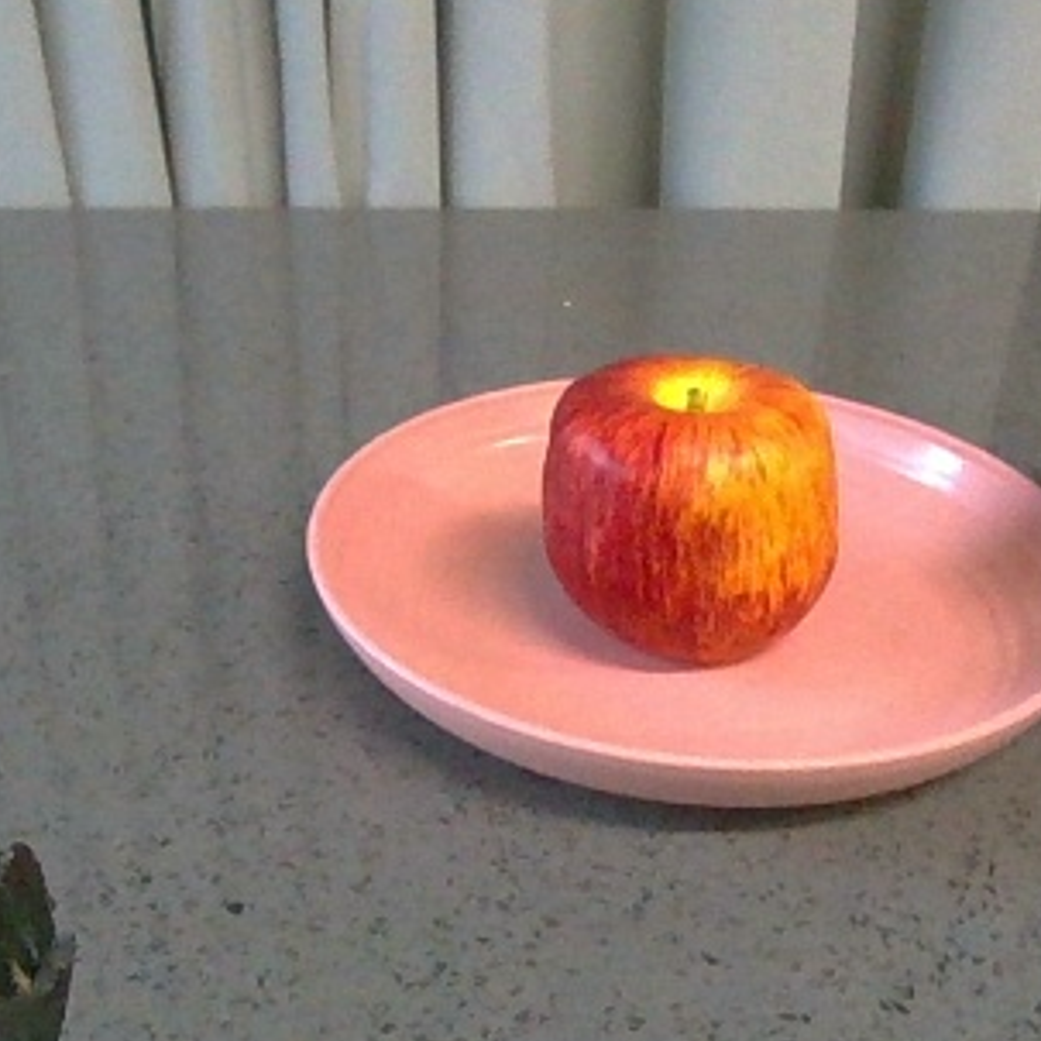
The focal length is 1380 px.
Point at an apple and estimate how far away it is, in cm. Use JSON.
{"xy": [692, 486], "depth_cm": 29.8}
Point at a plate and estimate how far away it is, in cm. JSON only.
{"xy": [967, 609], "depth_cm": 35.4}
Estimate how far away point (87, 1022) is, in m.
0.244
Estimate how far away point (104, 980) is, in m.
0.253
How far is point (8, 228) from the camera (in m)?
0.695
